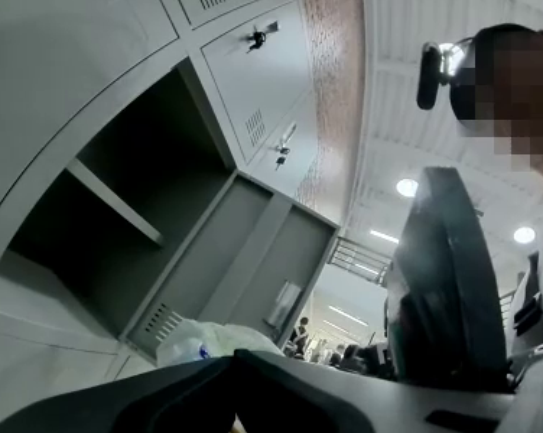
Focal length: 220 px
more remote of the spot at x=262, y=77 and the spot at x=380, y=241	the spot at x=380, y=241
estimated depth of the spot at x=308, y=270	42.1 cm
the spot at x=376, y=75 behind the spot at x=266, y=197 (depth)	290.6 cm
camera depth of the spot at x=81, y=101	17.3 cm
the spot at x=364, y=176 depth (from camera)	516.5 cm
